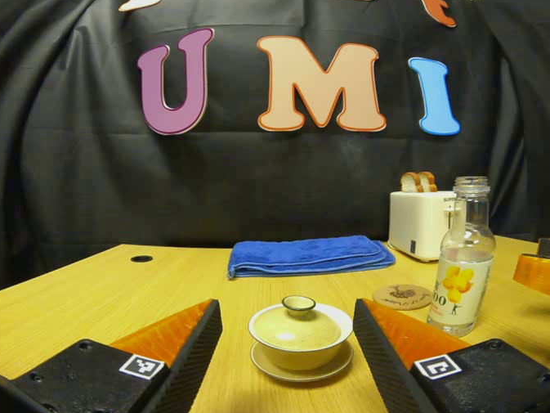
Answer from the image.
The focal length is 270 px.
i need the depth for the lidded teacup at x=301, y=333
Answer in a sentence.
In this image, the depth of the lidded teacup at x=301, y=333 is roughly 16.5 cm.
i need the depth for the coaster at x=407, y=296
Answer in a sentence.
In this image, the depth of the coaster at x=407, y=296 is roughly 31.8 cm.
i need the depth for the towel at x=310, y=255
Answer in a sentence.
In this image, the depth of the towel at x=310, y=255 is roughly 55.4 cm.
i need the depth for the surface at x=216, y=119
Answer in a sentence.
In this image, the depth of the surface at x=216, y=119 is roughly 63.5 cm.
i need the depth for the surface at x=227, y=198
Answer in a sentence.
In this image, the depth of the surface at x=227, y=198 is roughly 67.1 cm.
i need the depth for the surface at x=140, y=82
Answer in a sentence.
In this image, the depth of the surface at x=140, y=82 is roughly 61.9 cm.
